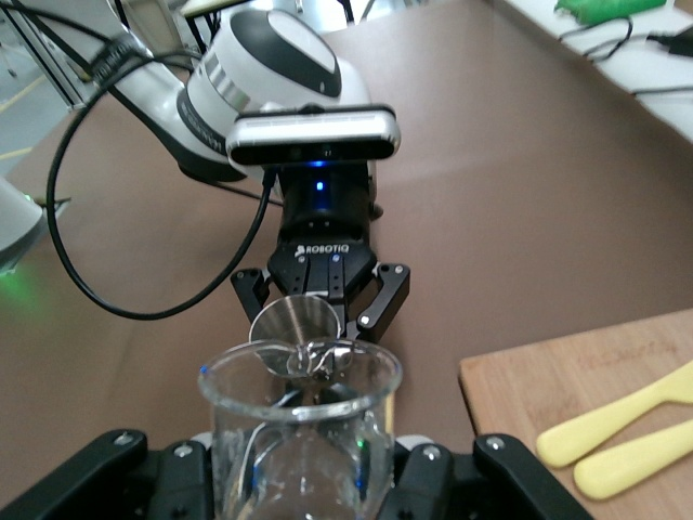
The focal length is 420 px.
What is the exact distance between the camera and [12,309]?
1.839ft

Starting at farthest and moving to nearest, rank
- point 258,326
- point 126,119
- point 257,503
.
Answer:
point 126,119 > point 258,326 > point 257,503

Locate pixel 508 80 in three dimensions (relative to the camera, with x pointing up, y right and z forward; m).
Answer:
(0.301, 0.264, 0.691)

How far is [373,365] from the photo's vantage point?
146 mm

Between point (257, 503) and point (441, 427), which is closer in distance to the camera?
point (257, 503)

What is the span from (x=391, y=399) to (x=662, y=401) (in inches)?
9.91

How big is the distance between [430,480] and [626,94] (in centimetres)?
67.4

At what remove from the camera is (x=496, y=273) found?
1.353 ft

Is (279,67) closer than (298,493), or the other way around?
(298,493)

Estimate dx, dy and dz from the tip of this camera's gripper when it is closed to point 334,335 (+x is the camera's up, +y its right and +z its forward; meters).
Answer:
(0.022, 0.003, 0.051)

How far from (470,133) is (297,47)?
389 millimetres

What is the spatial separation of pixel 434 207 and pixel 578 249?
0.165m

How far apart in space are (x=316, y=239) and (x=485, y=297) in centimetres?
20.1

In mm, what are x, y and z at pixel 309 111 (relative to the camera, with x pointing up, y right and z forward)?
(86, -23, 237)

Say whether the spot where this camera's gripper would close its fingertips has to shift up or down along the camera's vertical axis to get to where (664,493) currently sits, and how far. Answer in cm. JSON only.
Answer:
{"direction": "down", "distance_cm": 7.6}

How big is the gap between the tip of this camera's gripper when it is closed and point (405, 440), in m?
0.047

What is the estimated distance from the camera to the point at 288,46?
10.94 inches

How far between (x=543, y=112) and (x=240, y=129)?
1.702 feet

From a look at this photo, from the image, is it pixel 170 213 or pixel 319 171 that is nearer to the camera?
pixel 319 171

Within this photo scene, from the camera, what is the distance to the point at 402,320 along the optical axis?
399 mm

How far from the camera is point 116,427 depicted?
38.9cm

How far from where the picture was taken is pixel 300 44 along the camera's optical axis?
0.284 metres

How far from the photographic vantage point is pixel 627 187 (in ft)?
1.489

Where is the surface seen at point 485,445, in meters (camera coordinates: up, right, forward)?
(-0.046, 0.034, 0.105)

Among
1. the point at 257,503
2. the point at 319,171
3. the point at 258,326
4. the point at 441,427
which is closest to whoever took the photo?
the point at 257,503

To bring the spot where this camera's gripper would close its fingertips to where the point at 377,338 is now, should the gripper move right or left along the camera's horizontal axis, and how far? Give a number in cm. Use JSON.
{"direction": "right", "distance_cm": 2.6}

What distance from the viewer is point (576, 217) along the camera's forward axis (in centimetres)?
44.1
